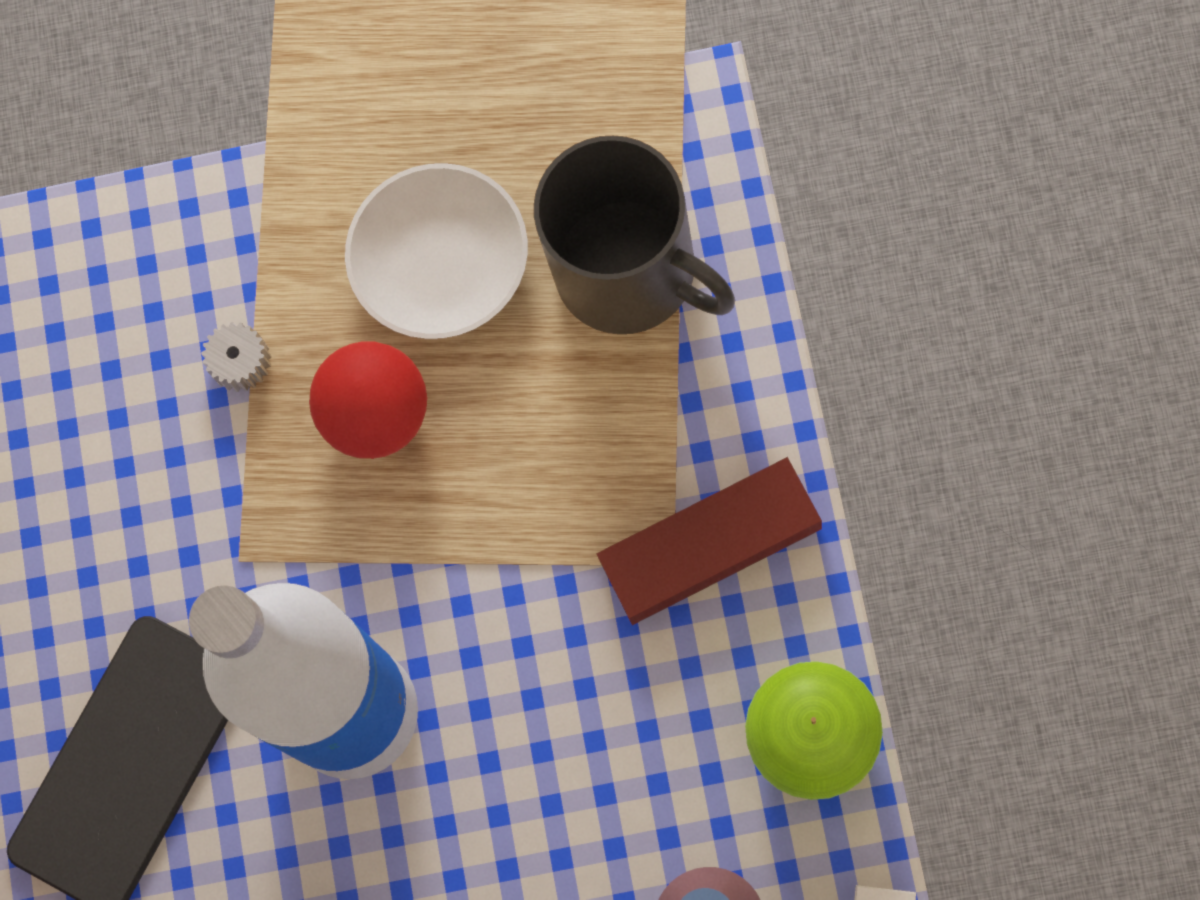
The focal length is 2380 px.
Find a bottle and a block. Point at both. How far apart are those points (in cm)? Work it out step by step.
Bottle: pixel (304, 678), depth: about 112.8 cm
Block: pixel (710, 540), depth: about 132.3 cm
Difference in the image plane: about 20.9 cm
Depth difference = 132.3 - 112.8 = 19.5 cm
Total distance = sqrt(difference in the image plane^2 + depth difference^2) = sqrt(20.9^2 + 19.5^2) = 28.6 cm
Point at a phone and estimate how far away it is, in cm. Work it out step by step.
Position in the image: (122, 768)
Edge pixels: (70, 732), (185, 797)
Apparent size = sqrt((185 - 70)^2 + (797 - 732)^2) = 132 px
Physical size: about 7.7 cm
Distance = focal length * physical size / apparent size = 2380 * 7.7 / 132 = 138.8 cm
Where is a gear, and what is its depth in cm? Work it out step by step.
Position in the image: (240, 348)
Edge pixels: (214, 334), (261, 381)
Apparent size = sqrt((261 - 214)^2 + (381 - 334)^2) = 66 px
Physical size: about 3.9 cm
Distance = focal length * physical size / apparent size = 2380 * 3.9 / 66 = 140.6 cm
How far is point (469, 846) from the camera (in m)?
1.319
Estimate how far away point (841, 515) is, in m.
1.346
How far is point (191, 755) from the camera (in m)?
1.337
